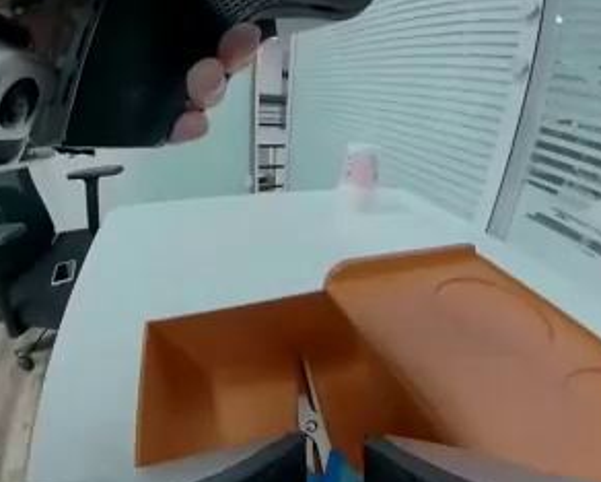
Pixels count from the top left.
(1) How far does the spot at pixel (110, 419) lie from the point of view of this shot? A rough figure will do.
Solution: Somewhere near 166 millimeters.
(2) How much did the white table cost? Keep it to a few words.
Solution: Can't tell from the photo.
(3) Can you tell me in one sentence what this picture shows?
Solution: An open orange box with scissors inside sits on a white table, with dark gripper fingers at the bottom edge, a hand holding a black device above, and an office chair and window blinds in the background.
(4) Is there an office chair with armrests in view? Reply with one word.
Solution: Yes
(5) Identify the one closer to the camera: the spot at pixel (305, 118) or the open box at (202, 371).
Solution: The open box at (202, 371) is nearer the lens.
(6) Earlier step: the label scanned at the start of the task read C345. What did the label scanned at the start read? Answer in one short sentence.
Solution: The scanned label read C345.
